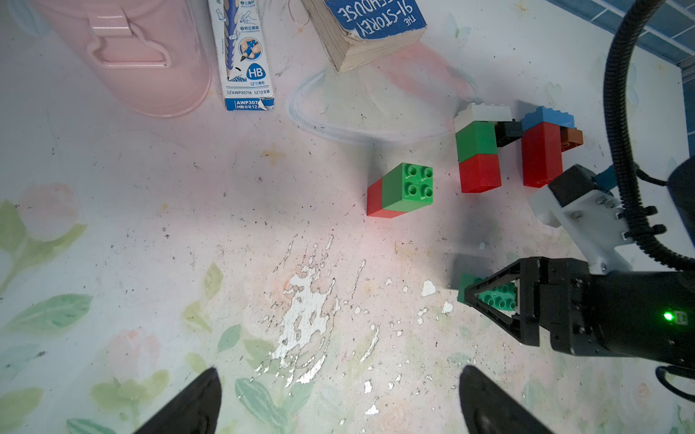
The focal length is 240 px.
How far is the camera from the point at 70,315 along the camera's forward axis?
0.201 m

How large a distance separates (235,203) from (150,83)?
0.108 metres

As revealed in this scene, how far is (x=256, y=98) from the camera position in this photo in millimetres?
244

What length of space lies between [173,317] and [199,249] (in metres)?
0.060

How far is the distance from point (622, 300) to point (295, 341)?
26.1 cm

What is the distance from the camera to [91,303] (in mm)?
205

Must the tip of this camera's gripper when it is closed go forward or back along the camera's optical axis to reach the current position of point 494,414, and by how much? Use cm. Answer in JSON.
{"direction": "back", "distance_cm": 2.4}

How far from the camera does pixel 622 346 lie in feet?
0.546

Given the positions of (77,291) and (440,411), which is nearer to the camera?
(77,291)

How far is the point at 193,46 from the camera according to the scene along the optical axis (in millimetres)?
198

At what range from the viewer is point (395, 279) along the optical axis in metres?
0.286

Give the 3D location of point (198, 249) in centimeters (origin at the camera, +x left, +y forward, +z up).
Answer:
(13.3, 23.1, -1.5)

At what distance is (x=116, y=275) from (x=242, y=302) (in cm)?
10.7

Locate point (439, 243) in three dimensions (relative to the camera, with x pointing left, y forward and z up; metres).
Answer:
(-0.126, 0.308, -0.014)

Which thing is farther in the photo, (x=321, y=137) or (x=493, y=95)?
(x=493, y=95)

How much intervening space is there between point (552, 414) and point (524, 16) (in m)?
0.564

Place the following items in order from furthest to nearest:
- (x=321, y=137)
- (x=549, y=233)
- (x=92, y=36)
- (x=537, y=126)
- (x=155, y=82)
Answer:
1. (x=549, y=233)
2. (x=537, y=126)
3. (x=321, y=137)
4. (x=155, y=82)
5. (x=92, y=36)

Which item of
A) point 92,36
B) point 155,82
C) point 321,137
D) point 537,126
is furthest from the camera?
point 537,126

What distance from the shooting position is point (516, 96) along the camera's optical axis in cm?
37.0

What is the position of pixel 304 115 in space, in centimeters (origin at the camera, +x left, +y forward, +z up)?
(3.9, 27.1, 12.1)

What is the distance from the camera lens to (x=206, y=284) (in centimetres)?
23.1

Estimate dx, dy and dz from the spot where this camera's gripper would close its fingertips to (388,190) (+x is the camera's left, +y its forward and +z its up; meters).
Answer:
(-0.047, 0.140, 0.088)

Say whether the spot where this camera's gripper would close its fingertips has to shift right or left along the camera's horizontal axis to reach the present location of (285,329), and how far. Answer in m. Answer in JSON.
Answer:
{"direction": "left", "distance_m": 0.055}

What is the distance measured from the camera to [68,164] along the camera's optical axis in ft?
0.686

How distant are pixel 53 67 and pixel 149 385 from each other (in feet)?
0.895

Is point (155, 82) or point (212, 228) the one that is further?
point (212, 228)

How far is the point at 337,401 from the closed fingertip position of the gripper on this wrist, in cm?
19.8
